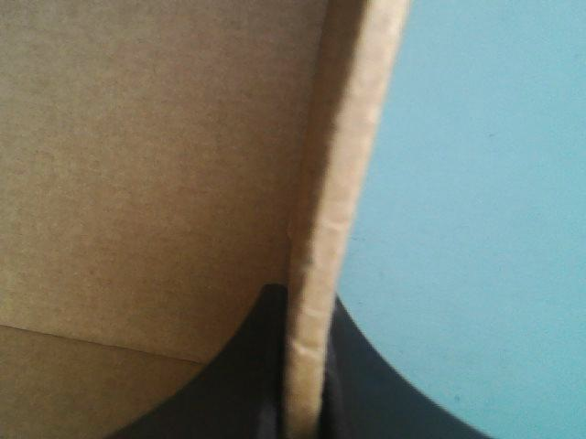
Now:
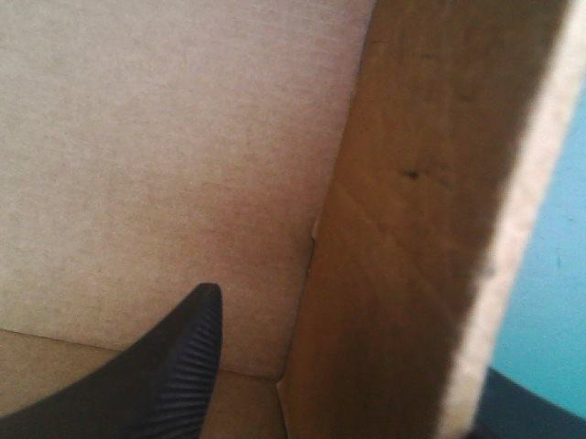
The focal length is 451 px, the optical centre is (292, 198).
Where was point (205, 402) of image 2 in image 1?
on the gripper
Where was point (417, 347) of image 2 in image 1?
on the gripper
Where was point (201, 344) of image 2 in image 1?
on the gripper
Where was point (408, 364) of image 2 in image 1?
on the gripper
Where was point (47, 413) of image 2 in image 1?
on the gripper
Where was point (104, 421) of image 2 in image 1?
on the gripper
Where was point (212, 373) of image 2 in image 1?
on the gripper
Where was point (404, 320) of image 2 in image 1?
on the gripper
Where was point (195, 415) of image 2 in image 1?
on the gripper
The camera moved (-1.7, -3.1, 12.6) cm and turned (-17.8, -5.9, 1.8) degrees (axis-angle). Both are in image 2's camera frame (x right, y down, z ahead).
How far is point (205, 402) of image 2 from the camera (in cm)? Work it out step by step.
Same point in image 1: it moves with the camera, so can't triangulate
Depth ≈ 10.7 cm
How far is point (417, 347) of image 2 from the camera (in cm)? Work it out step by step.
Same point in image 1: it moves with the camera, so can't triangulate
Depth ≈ 7.0 cm
